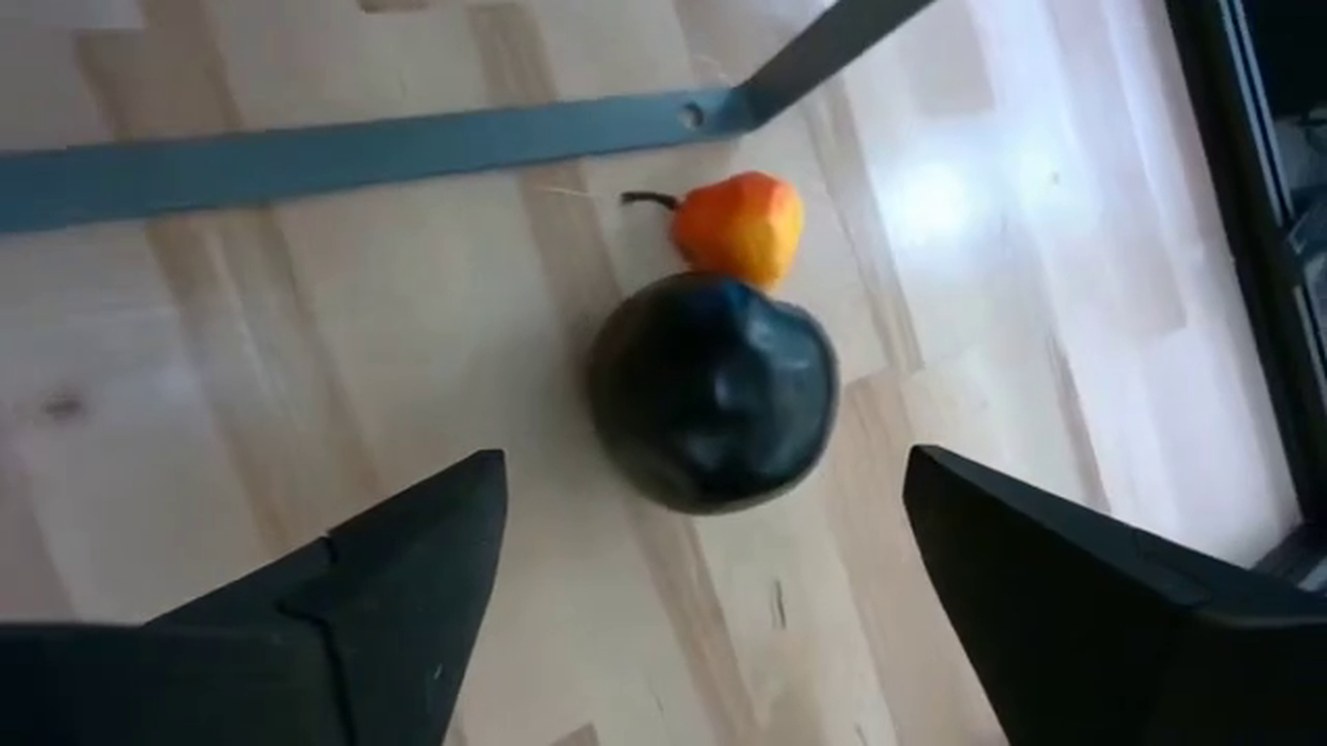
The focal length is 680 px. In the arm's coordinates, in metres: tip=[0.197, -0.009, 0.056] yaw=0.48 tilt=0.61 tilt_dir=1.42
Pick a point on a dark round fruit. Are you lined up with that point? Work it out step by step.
Dark round fruit: at (712, 355)
Where the gripper would land, going straight down: (622, 475)
Error right in the picture ≈ 0.012 m
Error up in the picture ≈ 0.027 m
Picture right, in the arm's axes = (cos(yaw), sin(yaw)) = (cos(0.48), sin(0.48)) = (0.887, 0.462)
Picture up, in the arm's axes = (-sin(yaw), cos(yaw)) = (-0.462, 0.887)
Move = error right × picture right + error up × picture up = 0.012 × (0.887, 0.462) + 0.027 × (-0.462, 0.887) = (-0.002, 0.029) m
Target = tip + move = (0.197, -0.009) + (-0.002, 0.029) = (0.195, 0.020) m
Distance to move = √((-0.002)² + 0.029²) = 0.029 m
Lined up (within 0.02 m)? 0.029 ≥ 0.02, so no
